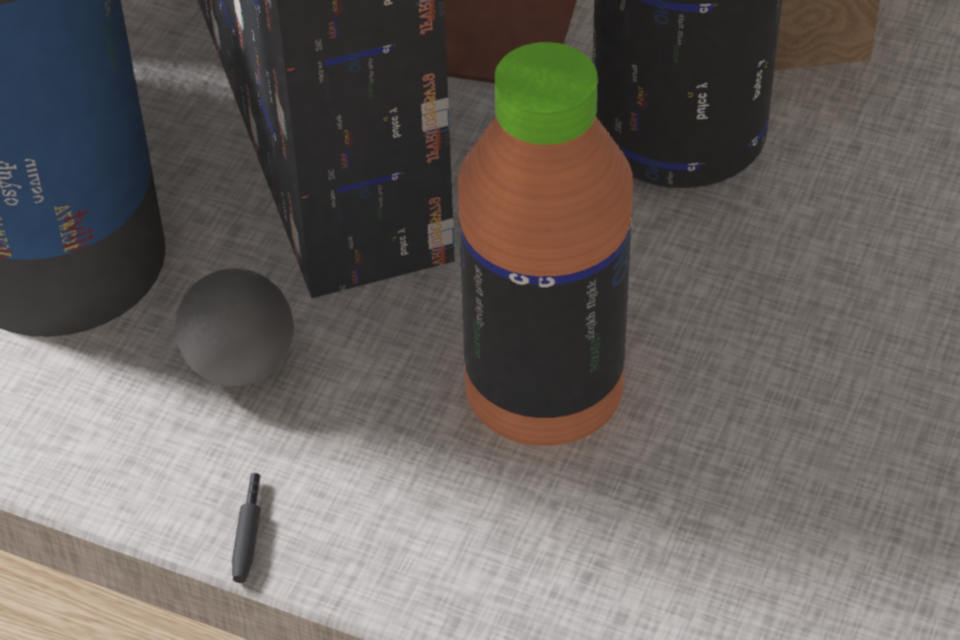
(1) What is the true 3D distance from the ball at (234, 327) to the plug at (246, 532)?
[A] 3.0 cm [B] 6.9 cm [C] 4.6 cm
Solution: B
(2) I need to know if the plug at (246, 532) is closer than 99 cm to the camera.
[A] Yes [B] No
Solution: A
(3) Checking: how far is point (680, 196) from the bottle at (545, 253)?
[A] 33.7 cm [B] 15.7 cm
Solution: B
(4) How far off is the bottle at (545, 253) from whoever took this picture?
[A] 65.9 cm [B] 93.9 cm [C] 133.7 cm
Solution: A
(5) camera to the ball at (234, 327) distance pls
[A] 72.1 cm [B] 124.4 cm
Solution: A
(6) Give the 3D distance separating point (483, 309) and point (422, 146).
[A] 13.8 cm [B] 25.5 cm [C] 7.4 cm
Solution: C
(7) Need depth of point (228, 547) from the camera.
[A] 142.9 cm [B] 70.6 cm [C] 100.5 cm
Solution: B
